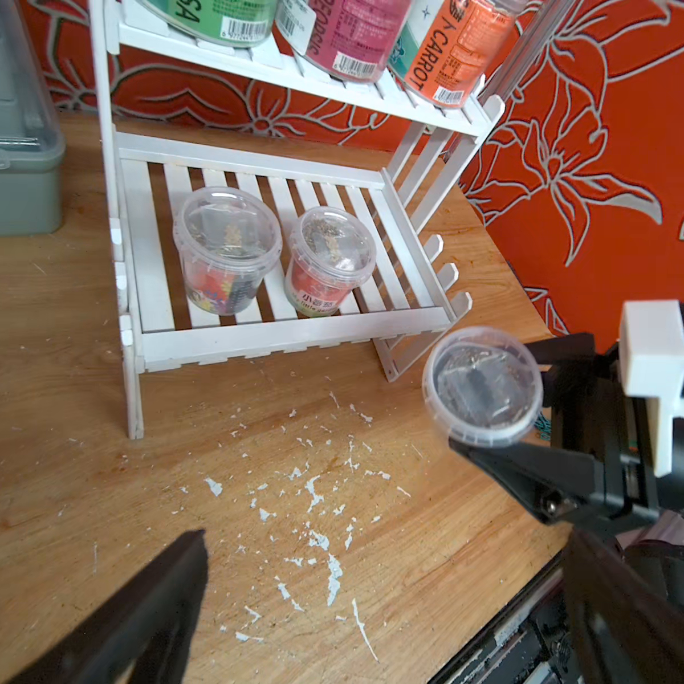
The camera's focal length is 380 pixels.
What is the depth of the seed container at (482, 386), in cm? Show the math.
True span ≈ 6.8 cm
Edges: (482, 326), (482, 447)
Apparent span = 447 − 326 = 121 px
Depth = focal length × true span ÷ apparent span = 380 × 6.8 ÷ 121 = 21.4 cm
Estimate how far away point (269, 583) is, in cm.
33.8
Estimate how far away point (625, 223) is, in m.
0.67
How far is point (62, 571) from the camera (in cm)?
28.5
